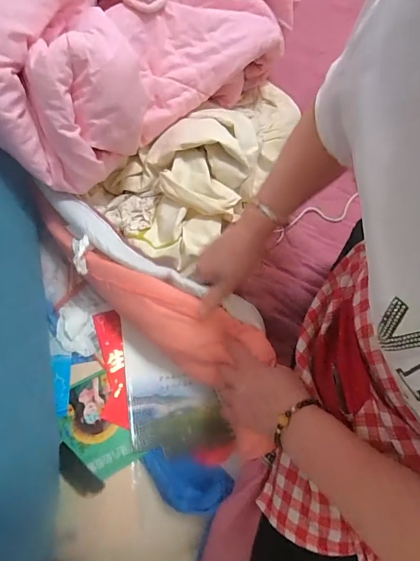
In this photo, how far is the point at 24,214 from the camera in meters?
0.558

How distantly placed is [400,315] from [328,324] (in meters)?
0.194

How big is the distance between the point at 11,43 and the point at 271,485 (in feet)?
1.936

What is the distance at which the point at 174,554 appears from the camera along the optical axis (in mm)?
484

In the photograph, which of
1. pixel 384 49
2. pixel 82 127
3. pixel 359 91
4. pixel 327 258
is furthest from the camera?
pixel 327 258

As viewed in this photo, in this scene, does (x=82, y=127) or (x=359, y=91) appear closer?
(x=359, y=91)

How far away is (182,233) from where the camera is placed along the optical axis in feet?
1.823

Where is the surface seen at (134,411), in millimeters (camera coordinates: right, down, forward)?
(-110, 191, 540)

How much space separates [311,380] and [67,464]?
0.350m

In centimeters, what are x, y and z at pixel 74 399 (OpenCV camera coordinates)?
(-20.0, 17.6, 54.7)

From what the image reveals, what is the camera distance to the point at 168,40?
56.0cm

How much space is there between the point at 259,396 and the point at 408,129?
0.980 ft

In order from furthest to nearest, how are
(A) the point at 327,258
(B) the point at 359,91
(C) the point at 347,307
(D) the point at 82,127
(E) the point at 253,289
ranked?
(A) the point at 327,258, (E) the point at 253,289, (D) the point at 82,127, (C) the point at 347,307, (B) the point at 359,91

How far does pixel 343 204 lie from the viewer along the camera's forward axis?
67.3cm

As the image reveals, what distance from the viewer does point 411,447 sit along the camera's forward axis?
328mm

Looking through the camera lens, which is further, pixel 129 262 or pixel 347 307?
pixel 129 262

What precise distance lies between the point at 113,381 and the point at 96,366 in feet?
0.122

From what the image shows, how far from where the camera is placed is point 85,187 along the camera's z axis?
21.48 inches

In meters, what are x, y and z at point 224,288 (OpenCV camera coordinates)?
(0.018, 0.010, 0.463)

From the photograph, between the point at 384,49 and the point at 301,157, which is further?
the point at 301,157

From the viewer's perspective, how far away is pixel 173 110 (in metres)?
0.590

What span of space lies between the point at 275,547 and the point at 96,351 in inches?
14.11

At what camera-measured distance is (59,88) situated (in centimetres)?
43.5
